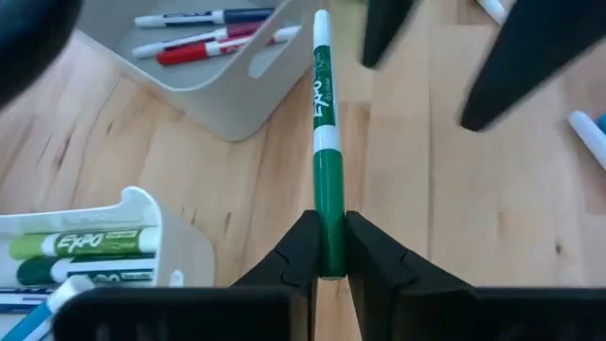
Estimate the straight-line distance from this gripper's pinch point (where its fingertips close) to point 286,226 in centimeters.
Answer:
10.9

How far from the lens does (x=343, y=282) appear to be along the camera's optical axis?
19.6 cm

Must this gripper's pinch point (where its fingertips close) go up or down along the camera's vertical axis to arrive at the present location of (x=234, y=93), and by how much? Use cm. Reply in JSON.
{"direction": "up", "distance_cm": 6.8}

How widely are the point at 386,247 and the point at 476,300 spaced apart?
4.0 centimetres

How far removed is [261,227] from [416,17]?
21.8 cm

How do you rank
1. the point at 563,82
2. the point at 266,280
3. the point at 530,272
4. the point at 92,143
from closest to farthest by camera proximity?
1. the point at 266,280
2. the point at 530,272
3. the point at 563,82
4. the point at 92,143

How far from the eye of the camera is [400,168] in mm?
217

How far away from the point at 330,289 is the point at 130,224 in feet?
0.457

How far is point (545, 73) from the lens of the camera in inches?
3.79

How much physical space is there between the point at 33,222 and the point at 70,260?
34 mm

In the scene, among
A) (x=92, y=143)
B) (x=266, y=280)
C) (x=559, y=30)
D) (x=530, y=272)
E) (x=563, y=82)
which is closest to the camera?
(x=266, y=280)

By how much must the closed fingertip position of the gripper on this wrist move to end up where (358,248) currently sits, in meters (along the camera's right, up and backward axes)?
(0.005, -0.002, 0.024)

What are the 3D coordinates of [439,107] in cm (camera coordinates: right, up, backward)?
(10.1, 5.0, -22.9)

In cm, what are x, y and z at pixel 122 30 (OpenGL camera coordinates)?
(-17.4, 13.7, -28.9)

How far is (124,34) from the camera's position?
11.49 inches

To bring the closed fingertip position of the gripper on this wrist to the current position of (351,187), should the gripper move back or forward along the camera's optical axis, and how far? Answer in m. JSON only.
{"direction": "forward", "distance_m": 0.108}

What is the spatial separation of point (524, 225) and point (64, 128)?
372 mm

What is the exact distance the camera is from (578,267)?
0.595 feet

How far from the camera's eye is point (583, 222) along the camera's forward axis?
189 millimetres

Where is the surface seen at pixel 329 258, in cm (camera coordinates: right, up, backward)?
(0.7, -2.6, -9.5)

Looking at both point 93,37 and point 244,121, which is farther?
point 93,37

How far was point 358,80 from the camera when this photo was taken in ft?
0.811

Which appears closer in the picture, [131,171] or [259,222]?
[259,222]

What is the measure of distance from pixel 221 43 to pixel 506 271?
271mm

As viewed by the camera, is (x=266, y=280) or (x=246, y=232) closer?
(x=266, y=280)

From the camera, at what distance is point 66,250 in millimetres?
210

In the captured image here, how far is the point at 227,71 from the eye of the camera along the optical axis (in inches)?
6.65
